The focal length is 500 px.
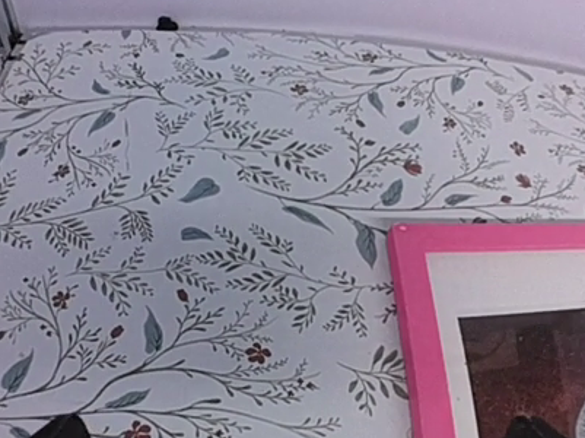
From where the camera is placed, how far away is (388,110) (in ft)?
1.450

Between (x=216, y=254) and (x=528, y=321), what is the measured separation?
0.746 feet

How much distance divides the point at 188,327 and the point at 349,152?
0.195 m

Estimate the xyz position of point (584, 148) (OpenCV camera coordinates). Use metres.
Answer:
(0.299, -0.070, 0.446)

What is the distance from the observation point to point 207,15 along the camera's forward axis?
0.504m

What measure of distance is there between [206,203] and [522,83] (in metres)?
0.366

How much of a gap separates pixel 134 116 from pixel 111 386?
232 mm

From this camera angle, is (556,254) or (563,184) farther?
(563,184)

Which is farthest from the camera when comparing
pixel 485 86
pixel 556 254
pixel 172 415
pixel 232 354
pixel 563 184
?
pixel 485 86

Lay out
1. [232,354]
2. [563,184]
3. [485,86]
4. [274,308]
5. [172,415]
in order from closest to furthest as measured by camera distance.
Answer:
[172,415] < [232,354] < [274,308] < [563,184] < [485,86]

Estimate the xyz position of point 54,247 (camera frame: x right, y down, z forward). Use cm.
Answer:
(-17.2, 2.2, 33.3)

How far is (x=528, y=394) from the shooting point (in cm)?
29.2

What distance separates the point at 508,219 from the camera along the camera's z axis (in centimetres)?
38.4

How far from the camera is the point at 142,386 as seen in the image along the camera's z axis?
28.6 centimetres

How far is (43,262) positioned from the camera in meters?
0.326

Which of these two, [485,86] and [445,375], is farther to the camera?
[485,86]

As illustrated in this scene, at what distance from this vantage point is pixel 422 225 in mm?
360

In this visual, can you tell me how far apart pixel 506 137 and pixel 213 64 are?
0.949 feet

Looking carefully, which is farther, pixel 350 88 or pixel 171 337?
pixel 350 88

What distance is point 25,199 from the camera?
0.353m

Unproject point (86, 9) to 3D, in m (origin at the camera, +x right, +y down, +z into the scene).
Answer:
(-0.229, -0.230, 0.486)

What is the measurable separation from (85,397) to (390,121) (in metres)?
0.331

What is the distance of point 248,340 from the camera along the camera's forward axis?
311 mm
